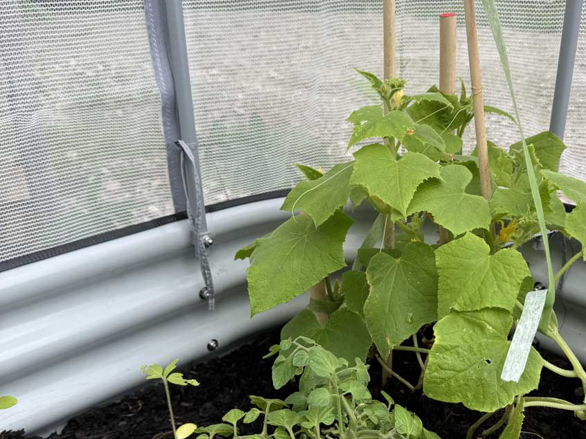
Need depth of the white plant tag at (524, 336) from the camera. Give it in cm. Tell me briefly. -> About 81.5 centimetres from the camera.
How far does the white plant tag at (524, 336) sit from the small seedling sprout at (185, 427) (cm)? Answer in a sentence. -> I get 39.1 centimetres.
What's the depth to the small seedling sprout at (185, 427) (cm)? Tell me briefly. -> Approximately 98.7 centimetres.
Please report the distance between the lens and pixel (173, 149). Give it in cm. Tell me briefly. -> 113.6 centimetres or so.
